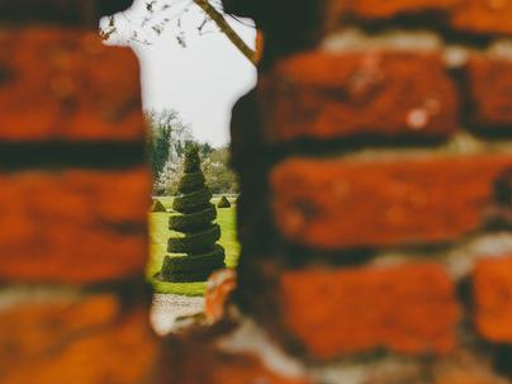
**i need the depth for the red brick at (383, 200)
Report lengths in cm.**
85.3 cm.

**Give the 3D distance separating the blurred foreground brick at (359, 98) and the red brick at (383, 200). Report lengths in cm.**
10.4 cm.

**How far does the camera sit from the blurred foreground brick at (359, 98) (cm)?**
85.2 cm.

